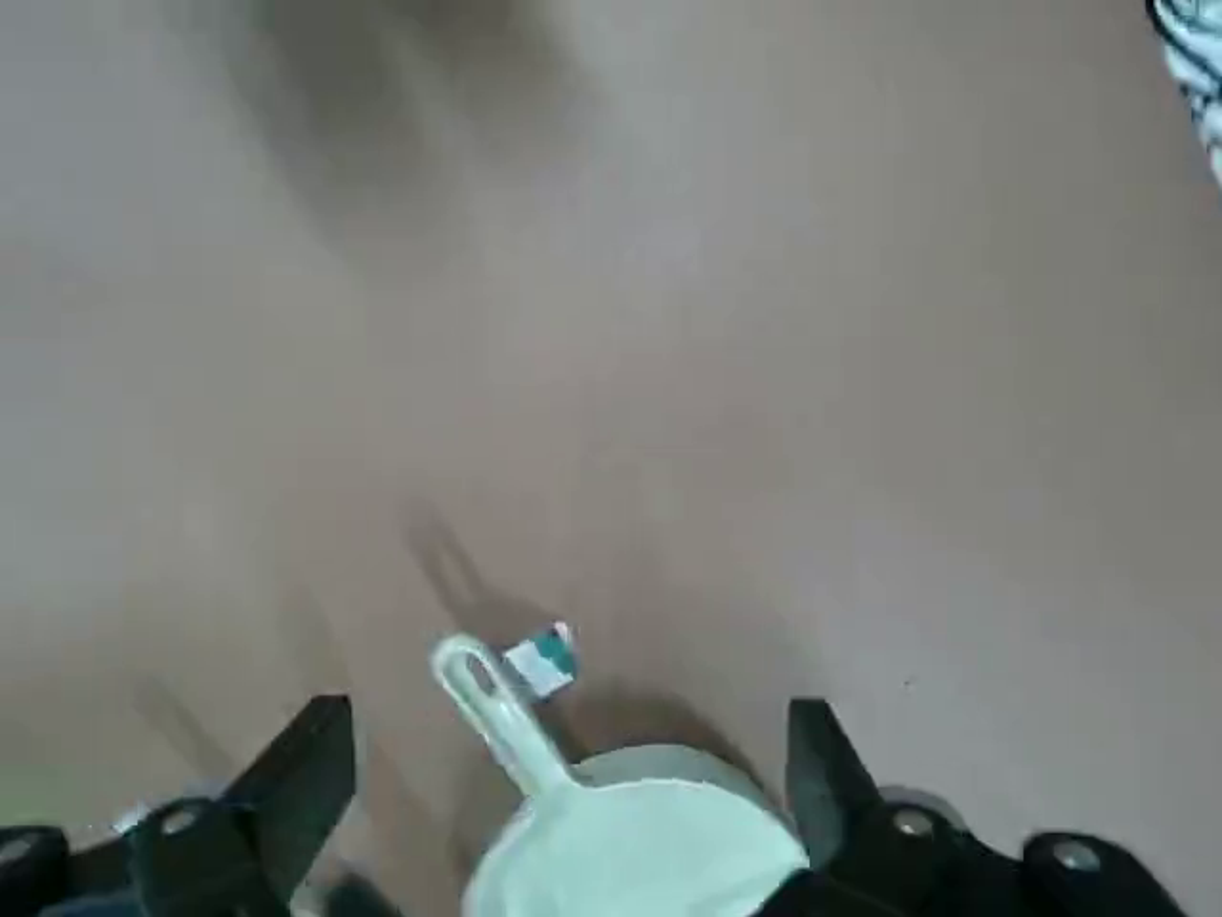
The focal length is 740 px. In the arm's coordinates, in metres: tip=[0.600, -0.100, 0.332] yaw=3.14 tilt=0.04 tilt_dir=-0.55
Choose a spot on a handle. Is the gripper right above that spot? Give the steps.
Handle: at (468, 669)
Where the gripper would land: (625, 491)
Offset right in the picture ~ -0.093 m
Offset up in the picture ~ -0.099 m
Picture right, in the arm's axes = (cos(yaw), sin(yaw)) = (cos(3.14), sin(3.14)) = (-1.000, 0.002)
Picture up, in the arm's axes = (-sin(yaw), cos(yaw)) = (-0.002, -1.000)
Move = offset right * picture right + offset up * picture up = -0.093 * (-1.000, 0.002) + (-0.099) * (-0.002, -1.000) = (0.093, 0.099) m
New position = tip + move = (0.600, -0.100) + (0.093, 0.099) = (0.693, -0.001) m
Length of the move = sqrt(0.093**2 + 0.099**2) = 0.136 m
Lined up (within 0.02 m)? 0.136 >= 0.02, so no
